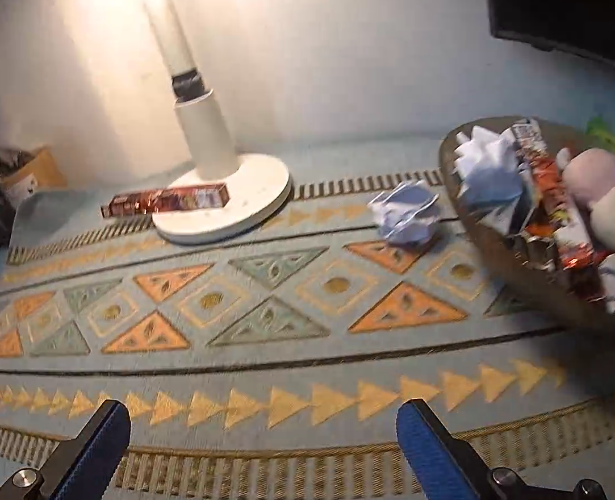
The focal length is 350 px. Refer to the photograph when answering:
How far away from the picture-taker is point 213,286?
0.925ft

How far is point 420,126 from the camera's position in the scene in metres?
0.433

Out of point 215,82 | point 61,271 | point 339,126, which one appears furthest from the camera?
point 339,126

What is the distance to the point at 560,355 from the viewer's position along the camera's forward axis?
0.609ft

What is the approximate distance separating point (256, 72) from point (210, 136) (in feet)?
0.364

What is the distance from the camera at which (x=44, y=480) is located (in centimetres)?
5.0

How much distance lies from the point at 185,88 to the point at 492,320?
0.350 metres

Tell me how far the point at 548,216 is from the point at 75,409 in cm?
35.0

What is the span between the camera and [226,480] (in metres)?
0.160

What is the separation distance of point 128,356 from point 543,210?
30.8 centimetres

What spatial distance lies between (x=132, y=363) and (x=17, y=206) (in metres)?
0.366

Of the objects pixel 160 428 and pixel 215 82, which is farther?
pixel 215 82

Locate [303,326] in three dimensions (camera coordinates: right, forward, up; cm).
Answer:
(-0.2, 23.8, -5.2)

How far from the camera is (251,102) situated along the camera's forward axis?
417 millimetres

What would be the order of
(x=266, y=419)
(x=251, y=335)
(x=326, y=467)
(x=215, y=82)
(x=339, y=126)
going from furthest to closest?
1. (x=339, y=126)
2. (x=215, y=82)
3. (x=251, y=335)
4. (x=266, y=419)
5. (x=326, y=467)

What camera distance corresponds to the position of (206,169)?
382mm

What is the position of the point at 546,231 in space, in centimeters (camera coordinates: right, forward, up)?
(13.7, 16.7, 1.6)

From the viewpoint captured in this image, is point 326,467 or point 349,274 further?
point 349,274

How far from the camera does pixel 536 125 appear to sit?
225 millimetres

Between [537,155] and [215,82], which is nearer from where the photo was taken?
[537,155]

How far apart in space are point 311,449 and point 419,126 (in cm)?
40.8

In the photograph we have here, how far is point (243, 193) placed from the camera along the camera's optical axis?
0.356 meters

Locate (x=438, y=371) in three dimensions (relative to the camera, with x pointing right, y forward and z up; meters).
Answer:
(0.083, 0.196, -0.071)
